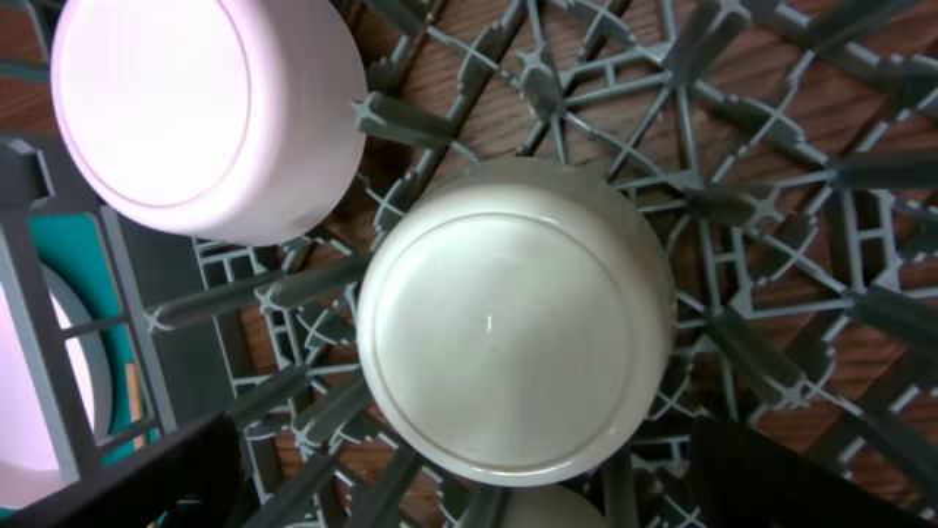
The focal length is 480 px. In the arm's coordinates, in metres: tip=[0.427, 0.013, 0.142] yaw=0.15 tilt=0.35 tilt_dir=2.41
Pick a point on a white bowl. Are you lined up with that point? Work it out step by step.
White bowl: at (516, 302)
Spot straight below the gripper: (503, 352)
Error right in the image ≈ 0.004 m
Error up in the image ≈ 0.016 m
Image right, in the arm's axes = (cos(yaw), sin(yaw)) = (cos(0.15), sin(0.15)) = (0.989, 0.149)
Image up, in the arm's axes = (-sin(yaw), cos(yaw)) = (-0.149, 0.989)
Move = error right × image right + error up × image up = 0.004 × (0.989, 0.149) + 0.016 × (-0.149, 0.989) = (0.002, 0.016) m
Goal = tip + move = (0.427, 0.013) + (0.002, 0.016) = (0.429, 0.029) m
Distance to move = √(0.002² + 0.016²) = 0.016 m
Lined up (within 0.02 m)? 0.016 < 0.02, so yes
